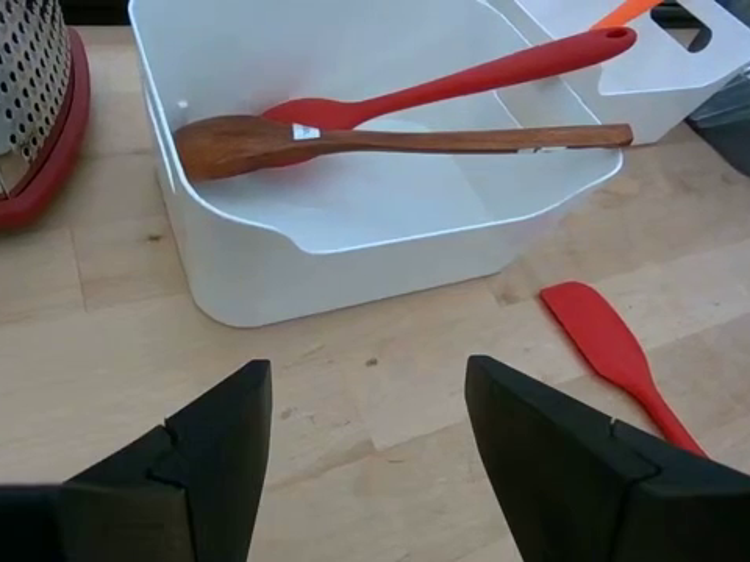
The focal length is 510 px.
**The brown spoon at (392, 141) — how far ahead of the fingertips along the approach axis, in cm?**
15.2

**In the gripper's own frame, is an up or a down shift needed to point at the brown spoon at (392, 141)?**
up

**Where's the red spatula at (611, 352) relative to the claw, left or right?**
right

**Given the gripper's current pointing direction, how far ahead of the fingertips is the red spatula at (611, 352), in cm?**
13.9

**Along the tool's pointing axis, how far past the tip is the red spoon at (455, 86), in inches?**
6.3

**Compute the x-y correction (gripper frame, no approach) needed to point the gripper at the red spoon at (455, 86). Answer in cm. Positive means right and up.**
(+5.4, +6.3)

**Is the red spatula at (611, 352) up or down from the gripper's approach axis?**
down

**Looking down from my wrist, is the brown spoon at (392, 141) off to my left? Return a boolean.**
false

